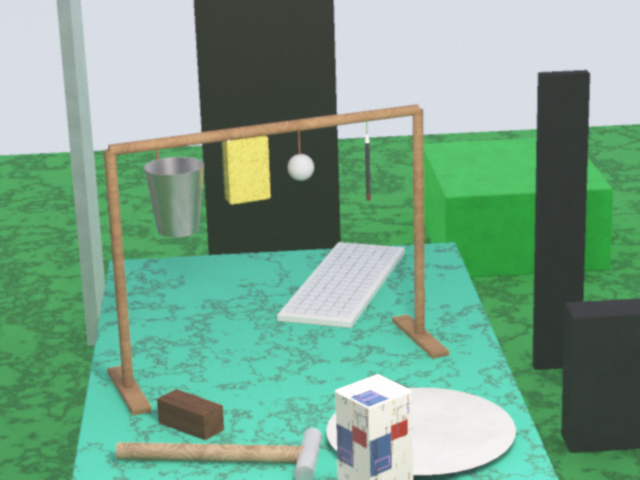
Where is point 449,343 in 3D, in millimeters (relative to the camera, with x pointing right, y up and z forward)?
(209, -167, 2479)

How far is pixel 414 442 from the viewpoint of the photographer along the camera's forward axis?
2.155 metres

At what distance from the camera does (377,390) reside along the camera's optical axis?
6.158ft

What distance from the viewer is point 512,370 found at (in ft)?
14.578

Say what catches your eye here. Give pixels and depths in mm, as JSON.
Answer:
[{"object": "cup", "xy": [175, 194], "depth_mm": 2182}, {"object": "keyboard", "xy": [342, 285], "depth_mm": 2686}]

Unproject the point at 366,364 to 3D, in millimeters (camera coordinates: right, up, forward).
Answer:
(73, -196, 2413)

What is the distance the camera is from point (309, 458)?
2075mm

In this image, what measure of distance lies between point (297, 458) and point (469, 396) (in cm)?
30.7

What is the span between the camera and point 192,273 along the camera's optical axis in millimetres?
2808

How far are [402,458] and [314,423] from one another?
0.353m

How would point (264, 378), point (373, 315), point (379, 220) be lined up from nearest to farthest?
point (264, 378) < point (373, 315) < point (379, 220)

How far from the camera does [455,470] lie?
2052mm

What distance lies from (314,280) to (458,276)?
10.31 inches

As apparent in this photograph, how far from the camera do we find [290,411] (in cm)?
226.7

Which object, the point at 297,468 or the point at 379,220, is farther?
the point at 379,220

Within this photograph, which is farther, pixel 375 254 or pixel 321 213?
pixel 321 213

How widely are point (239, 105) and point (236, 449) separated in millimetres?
2076

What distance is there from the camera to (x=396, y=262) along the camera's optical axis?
281.0 cm
